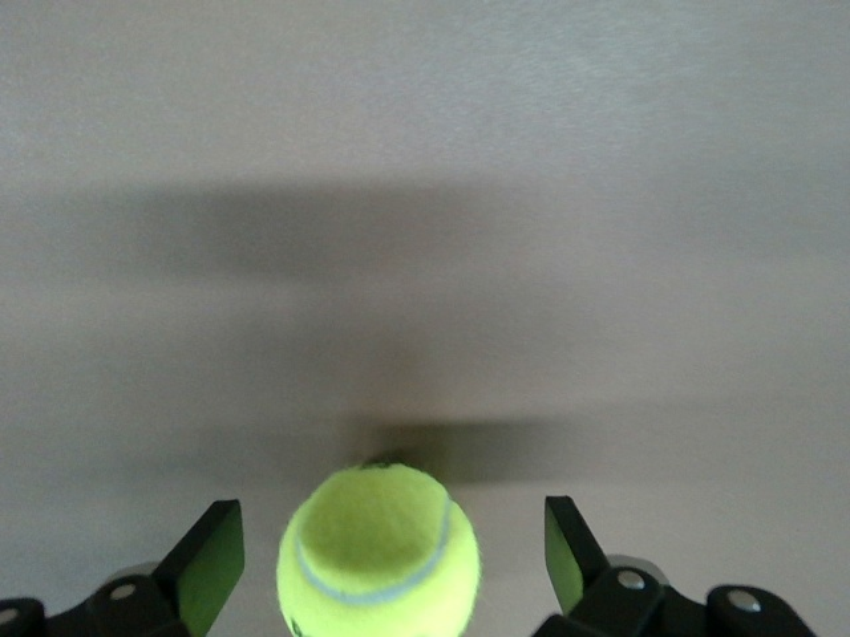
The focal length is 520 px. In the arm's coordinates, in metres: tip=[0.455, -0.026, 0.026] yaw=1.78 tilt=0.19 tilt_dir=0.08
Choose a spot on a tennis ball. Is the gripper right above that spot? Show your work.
Tennis ball: at (379, 560)
Going straight down, the gripper lands at: (396, 487)
Error right in the picture ~ -0.004 m
Error up in the picture ~ -0.010 m
Picture right, in the arm's axes = (cos(yaw), sin(yaw)) = (cos(1.78), sin(1.78)) = (-0.208, 0.978)
Picture up, in the arm's axes = (-sin(yaw), cos(yaw)) = (-0.978, -0.208)
Move = error right * picture right + error up * picture up = -0.004 * (-0.208, 0.978) + (-0.010) * (-0.978, -0.208) = (0.011, -0.002) m
Goal = tip + move = (0.455, -0.026) + (0.011, -0.002) = (0.466, -0.028) m
Length of the move = sqrt(0.011**2 + (-0.002)**2) = 0.011 m
Lined up (within 0.02 m)? 0.011 < 0.02, so yes
